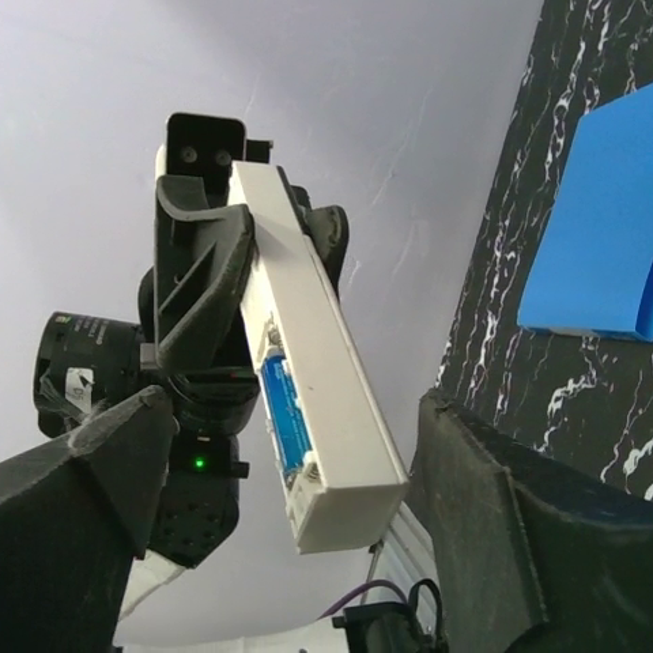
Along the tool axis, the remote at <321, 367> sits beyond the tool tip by 1 centimeter.
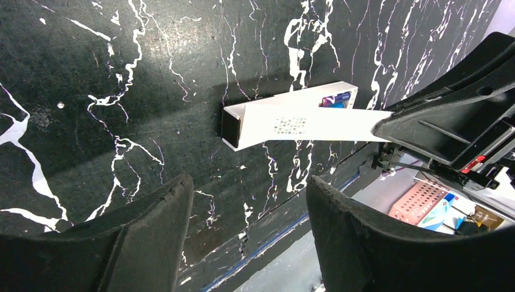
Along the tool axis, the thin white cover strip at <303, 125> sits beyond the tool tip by 6 centimeters.
